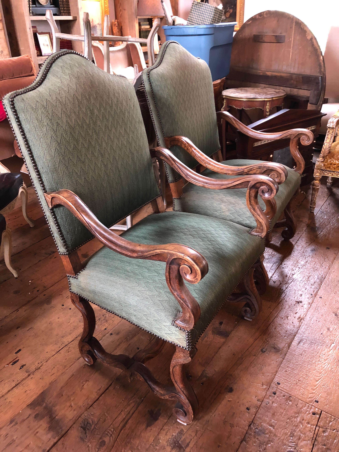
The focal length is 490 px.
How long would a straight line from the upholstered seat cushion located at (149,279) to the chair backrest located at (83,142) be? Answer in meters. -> Approx. 0.55 meters
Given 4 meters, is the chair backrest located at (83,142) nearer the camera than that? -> Yes
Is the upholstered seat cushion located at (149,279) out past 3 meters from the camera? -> No
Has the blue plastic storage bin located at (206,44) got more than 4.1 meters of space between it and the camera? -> No
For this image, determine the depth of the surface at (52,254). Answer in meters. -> Approx. 2.82 meters
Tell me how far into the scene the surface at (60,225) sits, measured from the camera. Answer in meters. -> Approx. 1.72 meters
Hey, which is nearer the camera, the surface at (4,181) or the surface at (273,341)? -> The surface at (273,341)
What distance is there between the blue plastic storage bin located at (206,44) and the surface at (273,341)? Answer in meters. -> Approx. 1.99 meters
